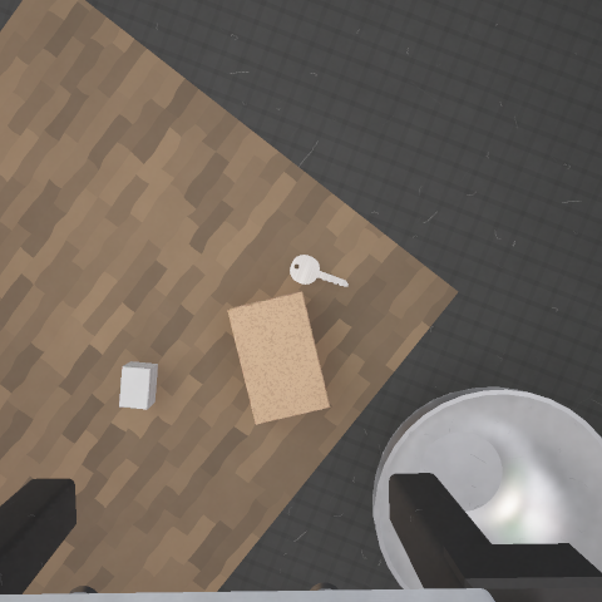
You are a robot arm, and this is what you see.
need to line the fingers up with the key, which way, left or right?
right
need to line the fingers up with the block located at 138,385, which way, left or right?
left
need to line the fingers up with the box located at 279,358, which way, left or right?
right
